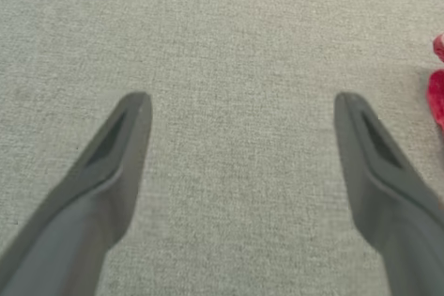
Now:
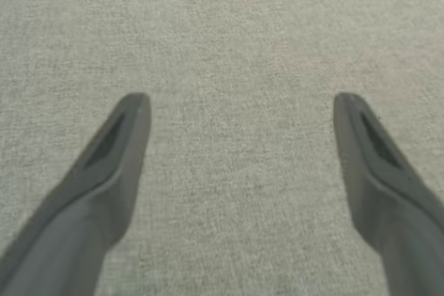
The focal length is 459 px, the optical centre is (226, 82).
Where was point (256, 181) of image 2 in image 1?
[358, 48]
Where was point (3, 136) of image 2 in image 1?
[215, 3]
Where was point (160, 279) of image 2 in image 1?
[302, 74]
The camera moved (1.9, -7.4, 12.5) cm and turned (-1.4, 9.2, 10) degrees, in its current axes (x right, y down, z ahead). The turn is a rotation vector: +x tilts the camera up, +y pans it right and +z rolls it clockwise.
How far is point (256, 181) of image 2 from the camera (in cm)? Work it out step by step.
Same point in image 1: (358, 48)
Lens distortion: small
Corrected for the turn = (358, 48) rotated by (1.4, -9.2, -10) degrees = (273, 22)
Shift in y = 22 - 181 = -159 px
Pixels from centre = 22 - 82 = -60 px
Depth = (focal length * move down - pixels from centre * move ahead) / shift = (459 * (-7.4) - (-60) * 12.5) / (-159) = (-3396.6 - (-750)) / (-159) = -2646.6 / (-159) = 16.6 cm
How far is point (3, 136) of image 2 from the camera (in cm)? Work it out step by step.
Same point in image 1: (215, 3)
Lens distortion: small
Corrected for the turn = (215, 3) rotated by (1.4, -9.2, -10) degrees = (125, 0)
Shift in y = 0 - 136 = -136 px
Pixels from centre = 0 - 82 = -82 px
Depth = (focal length * move down - pixels from centre * move ahead) / shift = (459 * (-7.4) - (-82) * 12.5) / (-136) = (-3396.6 - (-1025)) / (-136) = -2371.6 / (-136) = 17.4 cm
